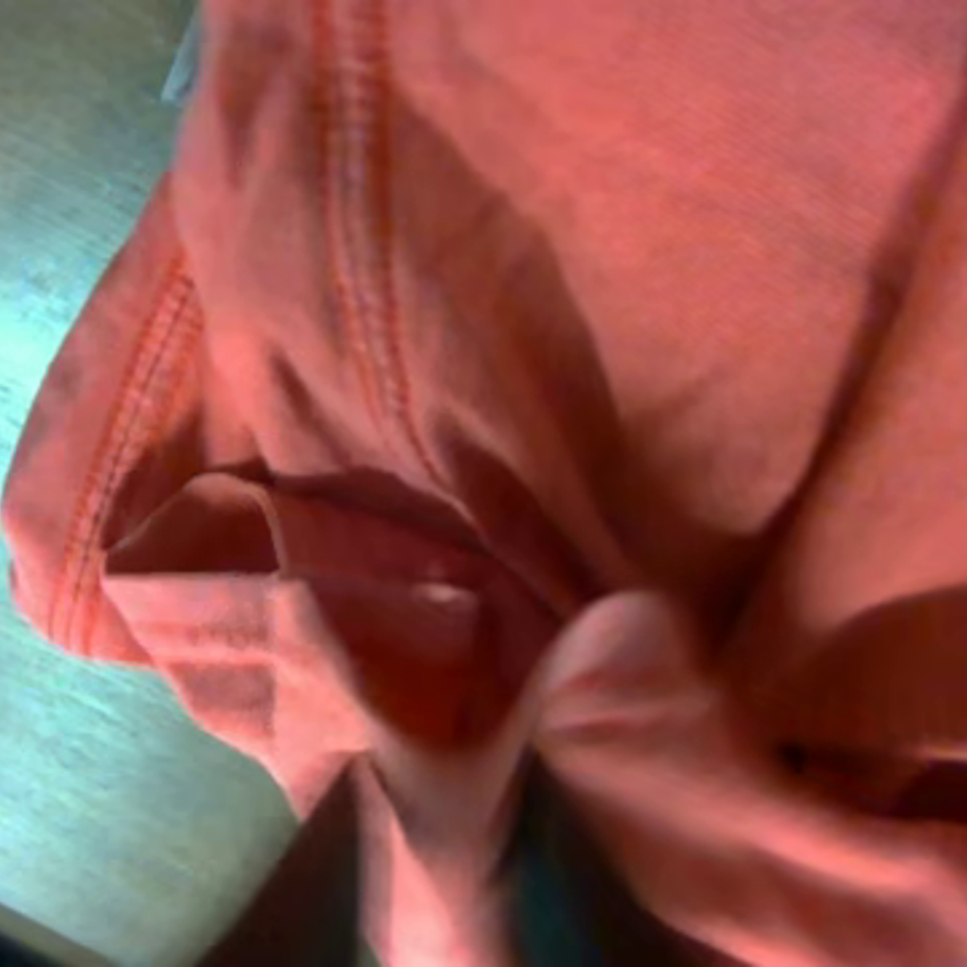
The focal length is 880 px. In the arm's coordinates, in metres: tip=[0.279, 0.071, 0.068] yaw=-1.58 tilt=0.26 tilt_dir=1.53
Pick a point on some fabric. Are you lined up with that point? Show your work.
Fabric: pixel (670, 425)
Where the gripper would land: (528, 579)
Error right in the image ≈ 0.018 m
Error up in the image ≈ 0.021 m
Image right, in the arm's axes = (cos(yaw), sin(yaw)) = (cos(-1.58), sin(-1.58)) = (-0.009, -1.000)
Image up, in the arm's axes = (-sin(yaw), cos(yaw)) = (1.000, -0.009)
Move = error right × image right + error up × image up = 0.018 × (-0.009, -1.000) + 0.021 × (1.000, -0.009) = (0.021, -0.018) m
Target = tip + move = (0.279, 0.071) + (0.021, -0.018) = (0.300, 0.053) m
Length of the move = √(0.021² + (-0.018)²) = 0.028 m
Lined up (within 0.02 m)? 0.028 ≥ 0.02, so no
